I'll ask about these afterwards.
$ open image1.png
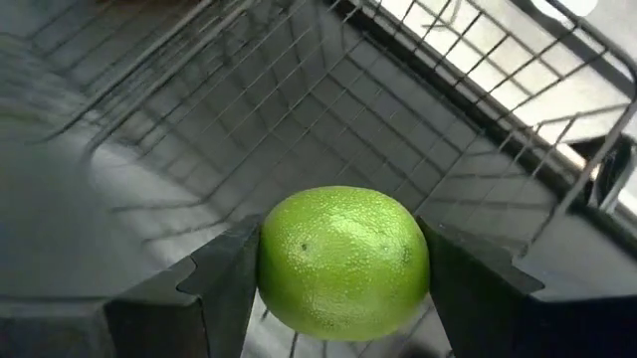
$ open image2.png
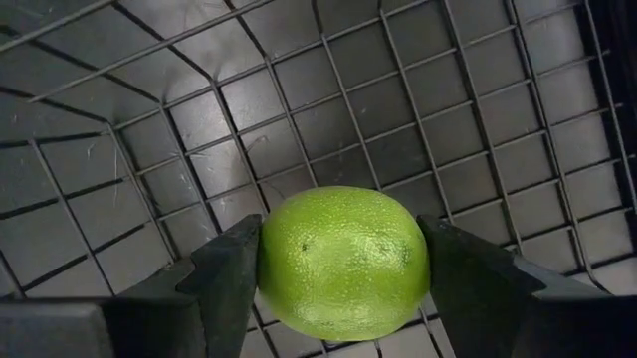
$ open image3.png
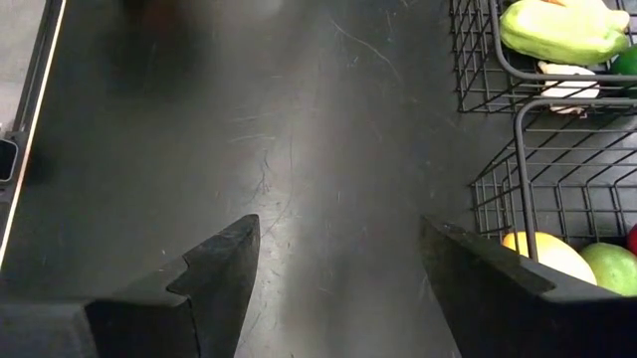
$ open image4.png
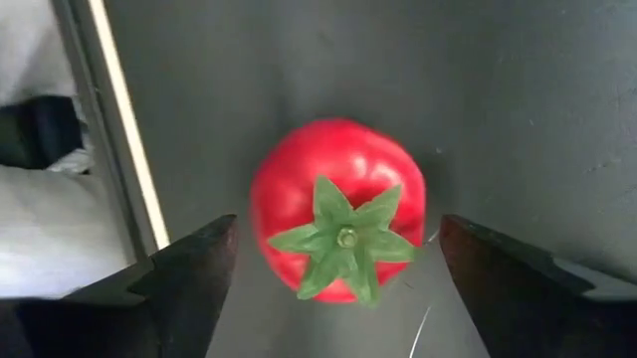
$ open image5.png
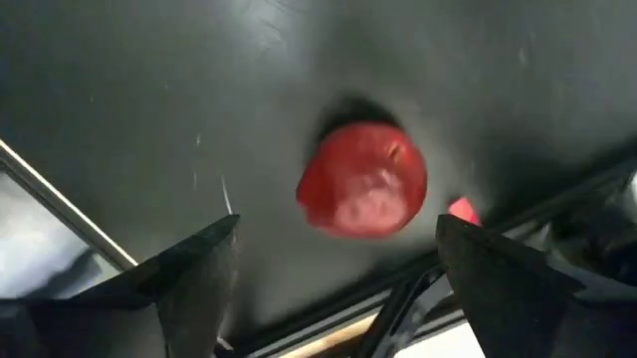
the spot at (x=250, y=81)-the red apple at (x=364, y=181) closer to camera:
the red apple at (x=364, y=181)
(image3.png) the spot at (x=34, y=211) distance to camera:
33.9 centimetres
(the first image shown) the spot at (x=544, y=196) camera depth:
31.0 centimetres
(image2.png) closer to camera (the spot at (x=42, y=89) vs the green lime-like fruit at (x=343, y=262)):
the green lime-like fruit at (x=343, y=262)
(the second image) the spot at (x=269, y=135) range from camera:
16.1 centimetres
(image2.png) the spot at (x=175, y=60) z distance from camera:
15.8 centimetres
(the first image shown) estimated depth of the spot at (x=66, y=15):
31.7 centimetres
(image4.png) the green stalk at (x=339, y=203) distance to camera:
10.2 centimetres
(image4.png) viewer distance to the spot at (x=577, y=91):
15.9 centimetres
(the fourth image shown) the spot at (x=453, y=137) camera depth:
16.6 centimetres
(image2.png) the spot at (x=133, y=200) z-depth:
16.9 centimetres
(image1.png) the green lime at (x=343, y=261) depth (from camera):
8.4 centimetres
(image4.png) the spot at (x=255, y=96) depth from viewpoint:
17.0 centimetres
